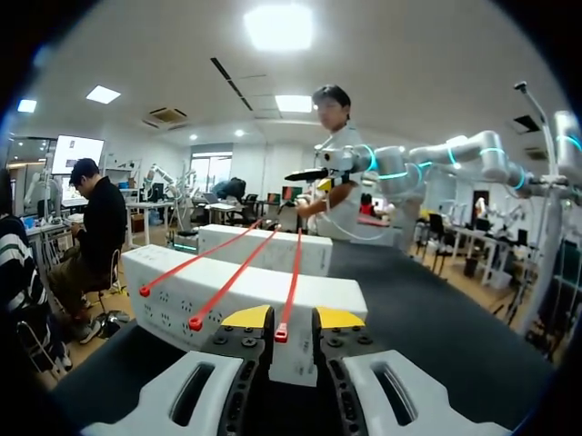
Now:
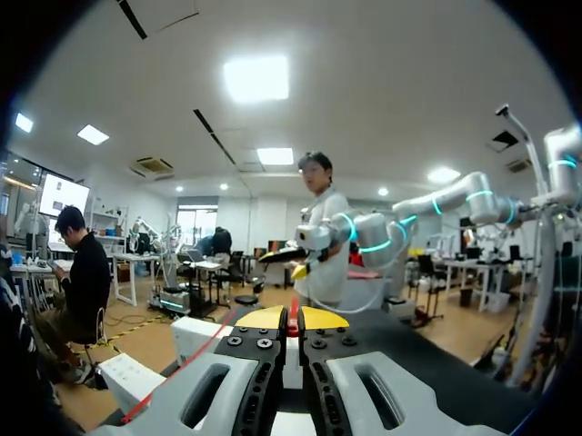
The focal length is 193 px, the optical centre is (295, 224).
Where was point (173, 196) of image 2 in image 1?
[186, 145]
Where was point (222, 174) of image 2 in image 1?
[238, 121]
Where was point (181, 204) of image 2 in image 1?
[195, 153]
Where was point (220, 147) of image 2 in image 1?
[237, 94]
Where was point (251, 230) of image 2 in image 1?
[265, 176]
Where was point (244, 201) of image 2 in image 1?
[259, 147]
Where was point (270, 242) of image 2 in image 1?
[284, 187]
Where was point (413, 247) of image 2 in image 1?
[425, 207]
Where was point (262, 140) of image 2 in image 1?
[281, 87]
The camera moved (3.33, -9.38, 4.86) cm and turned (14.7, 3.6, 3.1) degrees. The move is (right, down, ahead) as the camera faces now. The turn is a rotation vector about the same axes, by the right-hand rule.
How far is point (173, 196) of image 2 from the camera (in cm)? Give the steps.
Same point in image 1: (186, 145)
Lens distortion: too large to triangulate
Depth by eye ≈ 516.2 cm
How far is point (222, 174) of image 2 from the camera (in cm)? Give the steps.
Same point in image 1: (238, 121)
Lens distortion: too large to triangulate
Depth by eye ≈ 392.8 cm
